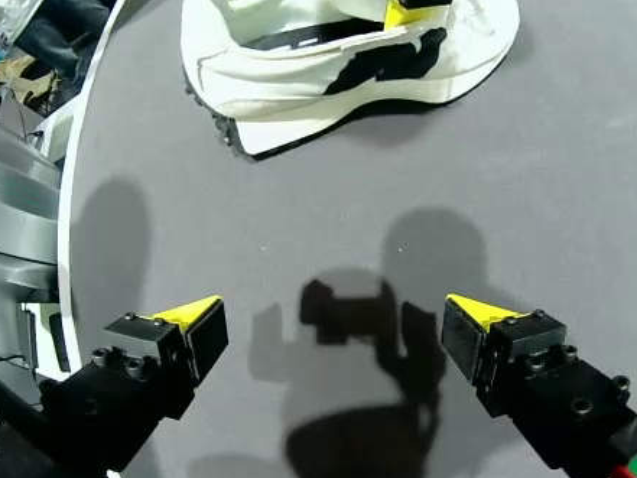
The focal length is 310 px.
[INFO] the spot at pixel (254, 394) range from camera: 21 centimeters
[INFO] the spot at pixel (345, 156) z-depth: 22 centimeters
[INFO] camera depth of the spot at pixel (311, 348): 21 centimeters
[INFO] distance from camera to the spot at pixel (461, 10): 17 centimeters
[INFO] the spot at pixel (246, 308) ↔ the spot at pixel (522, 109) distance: 28 centimeters
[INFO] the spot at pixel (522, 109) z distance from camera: 20 centimeters
